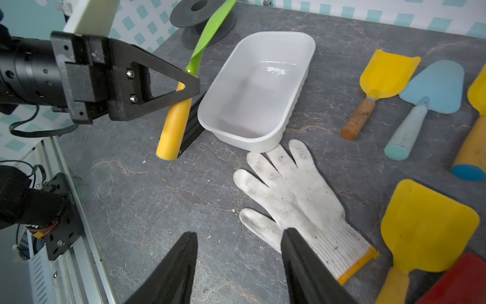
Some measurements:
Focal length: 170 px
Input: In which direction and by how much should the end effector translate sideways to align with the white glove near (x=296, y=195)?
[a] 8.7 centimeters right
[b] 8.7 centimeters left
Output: a
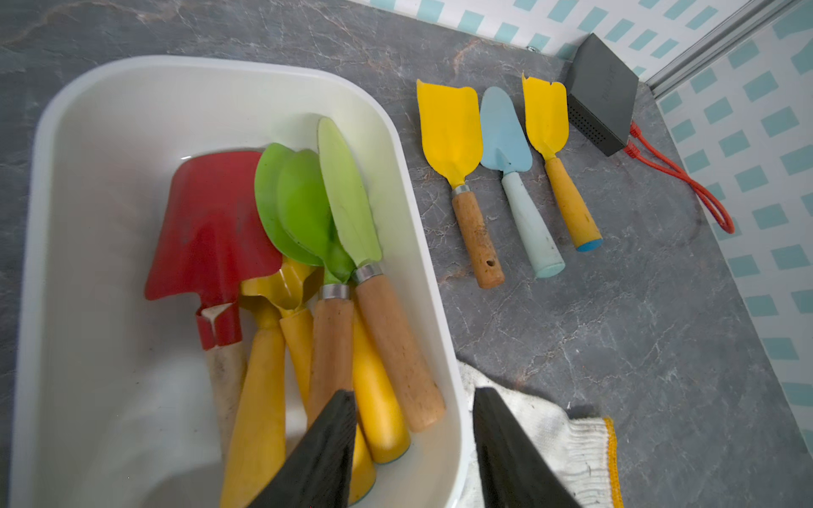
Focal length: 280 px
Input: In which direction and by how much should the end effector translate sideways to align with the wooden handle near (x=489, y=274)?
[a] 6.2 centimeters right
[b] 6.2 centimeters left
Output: a
